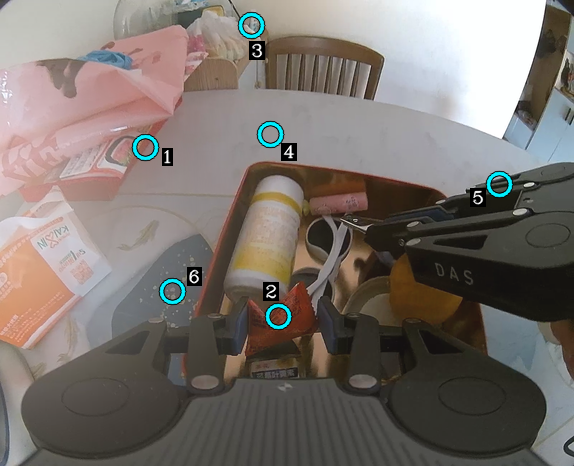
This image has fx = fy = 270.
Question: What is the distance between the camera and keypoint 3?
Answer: 27.2 inches

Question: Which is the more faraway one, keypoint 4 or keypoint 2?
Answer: Keypoint 4

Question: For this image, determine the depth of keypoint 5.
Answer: 4.8 inches

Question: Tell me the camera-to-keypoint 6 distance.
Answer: 8.4 inches

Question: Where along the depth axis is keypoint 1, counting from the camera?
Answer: 13.3 inches

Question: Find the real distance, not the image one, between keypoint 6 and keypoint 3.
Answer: 35.6 inches

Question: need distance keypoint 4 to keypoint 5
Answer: 12.1 inches

